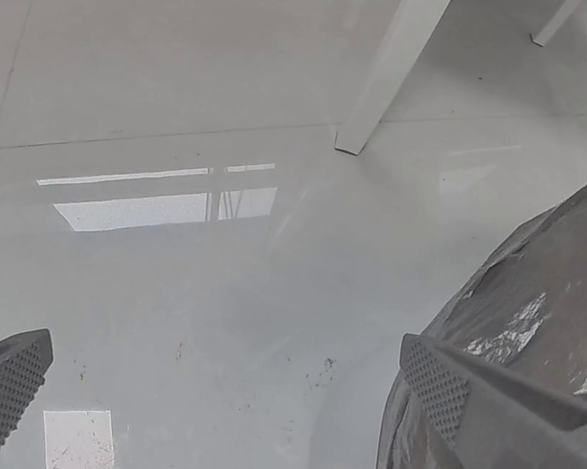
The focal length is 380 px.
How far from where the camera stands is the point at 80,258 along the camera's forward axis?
0.290 meters

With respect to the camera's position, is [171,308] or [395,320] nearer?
[171,308]

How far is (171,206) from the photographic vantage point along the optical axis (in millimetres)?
326

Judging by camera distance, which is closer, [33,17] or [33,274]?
[33,274]

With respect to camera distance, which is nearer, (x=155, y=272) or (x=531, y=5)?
(x=155, y=272)

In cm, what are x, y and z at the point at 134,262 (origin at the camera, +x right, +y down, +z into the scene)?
(-13.3, 2.7, 30.2)

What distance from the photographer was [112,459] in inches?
9.81

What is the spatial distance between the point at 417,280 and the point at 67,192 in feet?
1.107

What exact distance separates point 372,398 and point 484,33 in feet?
1.857

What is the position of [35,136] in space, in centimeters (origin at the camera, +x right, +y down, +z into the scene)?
(-26.0, -9.2, 31.2)

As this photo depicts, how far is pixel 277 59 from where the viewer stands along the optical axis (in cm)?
41.5

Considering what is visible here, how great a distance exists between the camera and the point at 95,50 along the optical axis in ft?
1.190

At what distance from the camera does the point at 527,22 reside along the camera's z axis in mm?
592

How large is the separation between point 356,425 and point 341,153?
254 millimetres

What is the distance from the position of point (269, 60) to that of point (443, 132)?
8.87 inches

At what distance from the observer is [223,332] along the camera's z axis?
0.302 metres

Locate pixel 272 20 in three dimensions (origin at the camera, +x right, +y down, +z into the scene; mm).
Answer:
(-20, -277, 438)

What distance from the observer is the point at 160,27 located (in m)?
0.394

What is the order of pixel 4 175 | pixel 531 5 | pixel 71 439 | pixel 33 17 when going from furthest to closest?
pixel 531 5
pixel 33 17
pixel 4 175
pixel 71 439

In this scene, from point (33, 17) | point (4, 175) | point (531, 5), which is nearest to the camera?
point (4, 175)

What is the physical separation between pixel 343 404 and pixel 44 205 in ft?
1.027

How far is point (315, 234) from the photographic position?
351mm

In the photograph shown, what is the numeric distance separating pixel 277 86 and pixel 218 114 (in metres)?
0.081
